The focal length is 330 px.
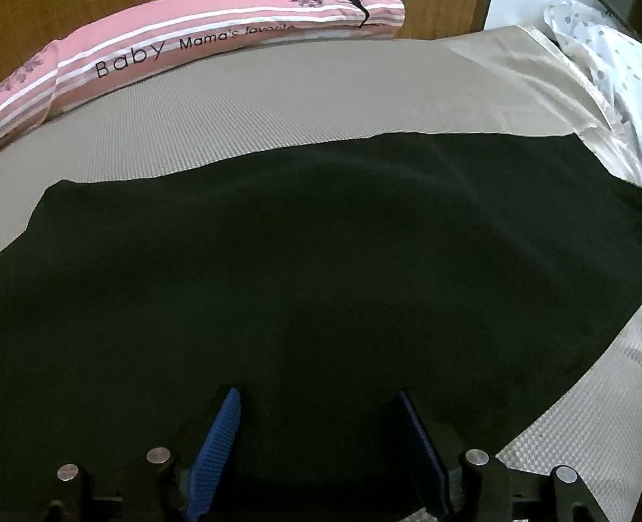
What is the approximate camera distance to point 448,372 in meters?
0.13

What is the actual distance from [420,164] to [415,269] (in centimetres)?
9.7

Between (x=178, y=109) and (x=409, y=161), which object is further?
(x=178, y=109)

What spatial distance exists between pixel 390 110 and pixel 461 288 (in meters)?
0.20

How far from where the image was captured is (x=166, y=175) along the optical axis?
0.641 feet

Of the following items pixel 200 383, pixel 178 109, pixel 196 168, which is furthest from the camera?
pixel 178 109

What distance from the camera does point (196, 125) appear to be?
0.25 metres

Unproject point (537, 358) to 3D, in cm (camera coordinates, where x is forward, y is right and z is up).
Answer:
(13.2, 10.9, -4.5)

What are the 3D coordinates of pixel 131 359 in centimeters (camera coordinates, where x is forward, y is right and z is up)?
(12.2, -8.4, -4.1)

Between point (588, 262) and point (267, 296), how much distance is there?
223mm

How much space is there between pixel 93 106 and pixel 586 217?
0.55 m

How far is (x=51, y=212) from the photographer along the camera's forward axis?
159 mm

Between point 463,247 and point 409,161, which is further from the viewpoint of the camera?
point 409,161

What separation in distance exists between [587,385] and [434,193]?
150 millimetres

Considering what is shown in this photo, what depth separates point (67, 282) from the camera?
0.14 m

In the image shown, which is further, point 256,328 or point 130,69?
point 130,69

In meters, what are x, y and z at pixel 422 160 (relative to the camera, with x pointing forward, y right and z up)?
(0.222, 0.073, 0.075)

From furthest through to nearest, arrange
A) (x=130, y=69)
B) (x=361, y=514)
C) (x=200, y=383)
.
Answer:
(x=130, y=69) > (x=200, y=383) > (x=361, y=514)

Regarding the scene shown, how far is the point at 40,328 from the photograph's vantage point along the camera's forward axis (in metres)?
0.13

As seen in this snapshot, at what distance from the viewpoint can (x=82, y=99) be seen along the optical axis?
31.1 centimetres

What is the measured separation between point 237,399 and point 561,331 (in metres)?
0.17

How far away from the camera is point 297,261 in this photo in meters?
0.16

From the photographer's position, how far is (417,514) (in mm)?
91
